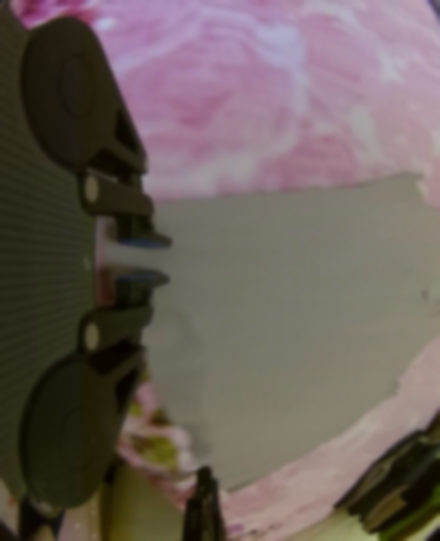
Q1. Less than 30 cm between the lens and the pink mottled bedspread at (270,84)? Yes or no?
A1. yes

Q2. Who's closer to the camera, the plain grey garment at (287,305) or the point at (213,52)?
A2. the point at (213,52)

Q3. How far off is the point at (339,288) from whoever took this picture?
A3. 21.0 cm

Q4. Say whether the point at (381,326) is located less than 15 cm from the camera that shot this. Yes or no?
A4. no

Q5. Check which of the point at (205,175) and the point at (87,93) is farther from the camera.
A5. the point at (205,175)

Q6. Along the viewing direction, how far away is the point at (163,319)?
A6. 16.4 cm

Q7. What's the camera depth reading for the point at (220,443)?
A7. 21.2 cm

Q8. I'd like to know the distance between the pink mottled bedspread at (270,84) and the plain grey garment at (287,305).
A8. 17.4 cm

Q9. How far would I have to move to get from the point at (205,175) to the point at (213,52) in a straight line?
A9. 9.8 cm

